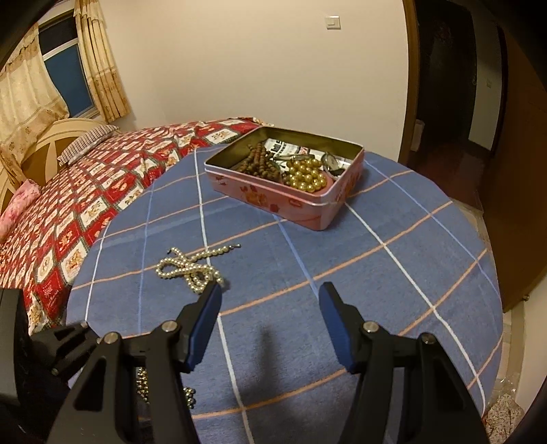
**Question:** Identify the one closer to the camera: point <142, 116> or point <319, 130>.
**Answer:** point <319, 130>

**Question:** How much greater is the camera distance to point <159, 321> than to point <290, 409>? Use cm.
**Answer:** 6.7cm

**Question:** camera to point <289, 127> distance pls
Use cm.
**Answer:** 143.7cm

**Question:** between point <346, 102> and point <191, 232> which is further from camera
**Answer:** point <346, 102>

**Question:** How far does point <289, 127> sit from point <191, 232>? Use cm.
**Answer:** 144.4cm

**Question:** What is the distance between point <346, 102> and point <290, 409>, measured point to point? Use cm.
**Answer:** 144.7cm

